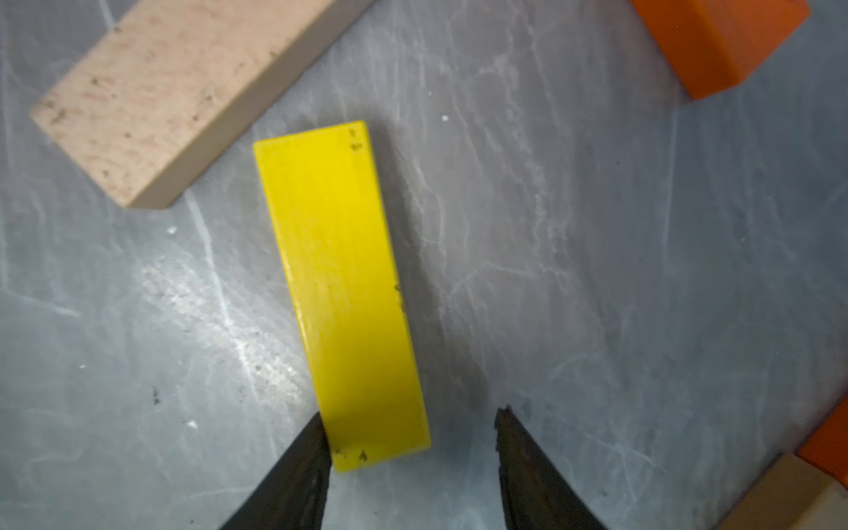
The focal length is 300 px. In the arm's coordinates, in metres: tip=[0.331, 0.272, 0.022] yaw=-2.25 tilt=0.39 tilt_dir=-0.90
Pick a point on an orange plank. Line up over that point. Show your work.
Orange plank: at (717, 37)
Spot straight below the gripper: (417, 429)
Error right in the picture ≈ 0.086 m
Error up in the picture ≈ 0.112 m
Picture right, in the arm's axes = (cos(yaw), sin(yaw)) = (cos(-2.25), sin(-2.25)) = (-0.628, -0.778)
Picture up, in the arm's axes = (-sin(yaw), cos(yaw)) = (0.778, -0.628)
Move = error right * picture right + error up * picture up = 0.086 * (-0.628, -0.778) + 0.112 * (0.778, -0.628) = (0.033, -0.137) m
Target = tip + move = (0.331, 0.272) + (0.033, -0.137) = (0.364, 0.135) m
Distance to move = sqrt(0.033^2 + (-0.137)^2) = 0.141 m
Already lined up (within 0.02 m)? 0.141 >= 0.02, so no
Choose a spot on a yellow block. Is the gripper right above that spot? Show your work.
Yellow block: at (316, 166)
Spot straight below the gripper: (417, 429)
Error right in the picture ≈ -0.028 m
Error up in the picture ≈ 0.075 m
Picture right, in the arm's axes = (cos(yaw), sin(yaw)) = (cos(-2.25), sin(-2.25)) = (-0.628, -0.778)
Picture up, in the arm's axes = (-sin(yaw), cos(yaw)) = (0.778, -0.628)
Move = error right * picture right + error up * picture up = -0.028 * (-0.628, -0.778) + 0.075 * (0.778, -0.628) = (0.076, -0.025) m
Target = tip + move = (0.331, 0.272) + (0.076, -0.025) = (0.407, 0.247) m
Distance to move = sqrt(0.076^2 + (-0.025)^2) = 0.080 m
Lined up (within 0.02 m)? 0.080 >= 0.02, so no
